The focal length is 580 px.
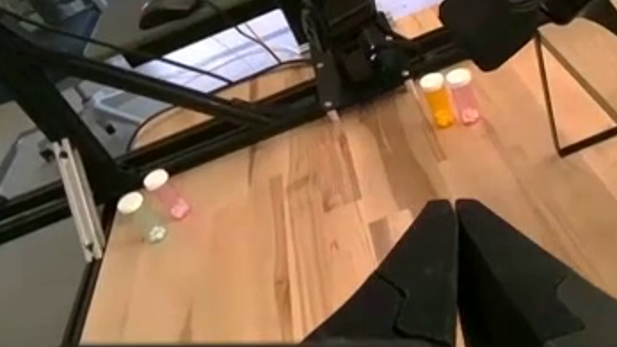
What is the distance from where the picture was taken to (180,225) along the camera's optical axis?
71.4 cm

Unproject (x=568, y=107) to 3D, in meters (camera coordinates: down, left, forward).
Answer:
(-0.070, -0.278, 0.582)

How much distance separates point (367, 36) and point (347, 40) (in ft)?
0.091

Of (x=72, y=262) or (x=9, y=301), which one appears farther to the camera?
(x=9, y=301)

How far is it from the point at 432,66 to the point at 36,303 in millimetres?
1918

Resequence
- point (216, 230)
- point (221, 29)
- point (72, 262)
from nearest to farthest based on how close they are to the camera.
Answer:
point (216, 230) < point (72, 262) < point (221, 29)

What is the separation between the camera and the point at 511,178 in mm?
545

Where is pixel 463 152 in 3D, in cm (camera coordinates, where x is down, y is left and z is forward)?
(-2.2, -16.5, 60.1)

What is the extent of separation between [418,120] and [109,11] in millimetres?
788

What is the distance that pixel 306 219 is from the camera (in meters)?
0.627

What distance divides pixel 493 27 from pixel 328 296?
1.043ft

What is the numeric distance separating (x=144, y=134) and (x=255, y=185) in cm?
26.0

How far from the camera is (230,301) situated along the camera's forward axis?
587 millimetres

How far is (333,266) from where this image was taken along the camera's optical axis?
1.851 ft

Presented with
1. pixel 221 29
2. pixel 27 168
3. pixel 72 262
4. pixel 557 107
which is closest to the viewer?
pixel 557 107

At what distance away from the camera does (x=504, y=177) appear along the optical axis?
0.551 m

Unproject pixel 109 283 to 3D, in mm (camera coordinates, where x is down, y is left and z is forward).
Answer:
(118, 213, 687)

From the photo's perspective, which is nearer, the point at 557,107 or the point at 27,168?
the point at 557,107

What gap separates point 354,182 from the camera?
64.0cm

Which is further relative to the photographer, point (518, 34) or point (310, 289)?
point (310, 289)

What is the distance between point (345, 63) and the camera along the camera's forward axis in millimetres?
737

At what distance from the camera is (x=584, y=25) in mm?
432

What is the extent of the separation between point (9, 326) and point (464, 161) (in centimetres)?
201.6
